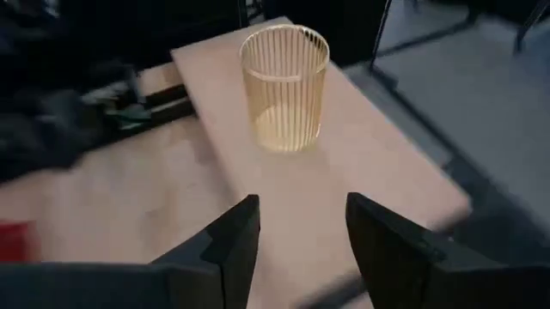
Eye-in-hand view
**Question:** Could you estimate how far point (275, 56) is from the camera, in centimetres? Digits only.
**Answer:** 31.3

**Question:** depth check: point (187, 218) vs point (463, 134), which is farther
**Answer:** point (463, 134)

**Question:** depth of point (284, 239)
(Unit: centimetres) Digits only.
**Answer:** 26.1

**Question:** Let me know the depth of point (522, 190). (Unit: centimetres) Digits only.
**Answer:** 126.2

**Question:** If I'm looking through this camera, how far away is point (291, 289), in centimetres? Digits only.
**Answer:** 23.5

**Question:** Please report the distance between the lens and point (145, 132). (Unit: centimetres) Digits only.
**Answer:** 55.4

